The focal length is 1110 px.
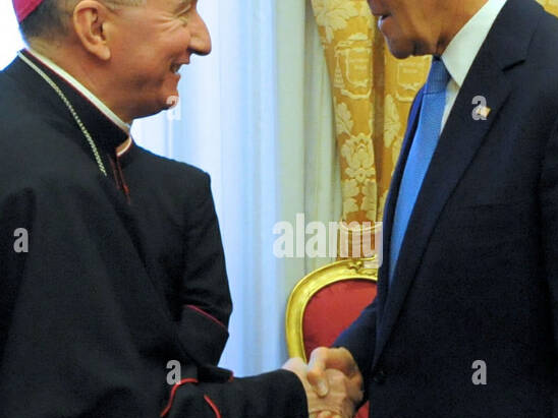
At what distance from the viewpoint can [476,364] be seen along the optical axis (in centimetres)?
177

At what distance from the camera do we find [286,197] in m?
3.91

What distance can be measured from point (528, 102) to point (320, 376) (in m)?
0.82

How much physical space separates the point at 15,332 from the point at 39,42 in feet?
1.86

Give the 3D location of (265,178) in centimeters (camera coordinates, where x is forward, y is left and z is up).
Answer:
(391, 5, 10)

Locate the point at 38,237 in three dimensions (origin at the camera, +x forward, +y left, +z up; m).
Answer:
(1.77, 0.38, -0.05)

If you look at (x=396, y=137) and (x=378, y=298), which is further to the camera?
(x=396, y=137)

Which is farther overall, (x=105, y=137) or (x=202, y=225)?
(x=202, y=225)

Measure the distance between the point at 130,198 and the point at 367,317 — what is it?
1.88 ft

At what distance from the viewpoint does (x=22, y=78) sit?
200 cm

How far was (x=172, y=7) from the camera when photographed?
2046mm

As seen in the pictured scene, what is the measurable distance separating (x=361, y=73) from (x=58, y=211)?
2128mm

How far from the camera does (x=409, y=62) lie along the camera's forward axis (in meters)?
3.82

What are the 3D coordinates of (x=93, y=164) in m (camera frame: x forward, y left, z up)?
(1.88, 0.31, 0.07)

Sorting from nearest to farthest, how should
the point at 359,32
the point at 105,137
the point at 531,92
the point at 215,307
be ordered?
the point at 531,92, the point at 105,137, the point at 215,307, the point at 359,32

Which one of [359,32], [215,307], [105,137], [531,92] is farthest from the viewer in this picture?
[359,32]

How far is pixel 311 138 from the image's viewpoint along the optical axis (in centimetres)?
396

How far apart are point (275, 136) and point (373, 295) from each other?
2.18 feet

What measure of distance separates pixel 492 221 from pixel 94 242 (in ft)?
2.07

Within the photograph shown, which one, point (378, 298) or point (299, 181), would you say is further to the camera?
point (299, 181)

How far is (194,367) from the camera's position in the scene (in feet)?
6.53

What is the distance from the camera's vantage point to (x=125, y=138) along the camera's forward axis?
2.13 metres

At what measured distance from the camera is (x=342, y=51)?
3.74 meters
